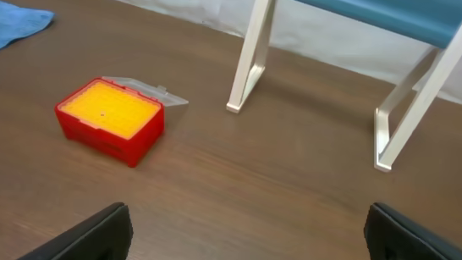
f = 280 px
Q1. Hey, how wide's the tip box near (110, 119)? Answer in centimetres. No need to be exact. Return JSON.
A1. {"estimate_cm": 14}

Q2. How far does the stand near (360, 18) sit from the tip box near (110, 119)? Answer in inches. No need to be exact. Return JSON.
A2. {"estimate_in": 15}

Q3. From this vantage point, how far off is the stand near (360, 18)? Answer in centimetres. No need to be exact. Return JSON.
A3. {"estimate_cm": 40}

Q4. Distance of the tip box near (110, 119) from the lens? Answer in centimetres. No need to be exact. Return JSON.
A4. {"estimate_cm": 38}

